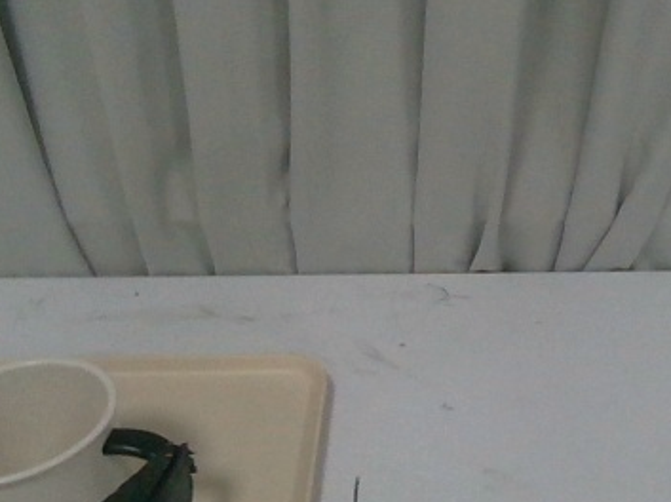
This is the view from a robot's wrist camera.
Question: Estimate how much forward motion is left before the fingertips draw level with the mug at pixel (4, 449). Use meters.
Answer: 0.228 meters

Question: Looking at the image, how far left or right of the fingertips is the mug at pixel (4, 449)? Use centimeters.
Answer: left 22.9 centimeters

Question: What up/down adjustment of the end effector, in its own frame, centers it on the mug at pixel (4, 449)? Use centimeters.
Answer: down 21.3 centimeters

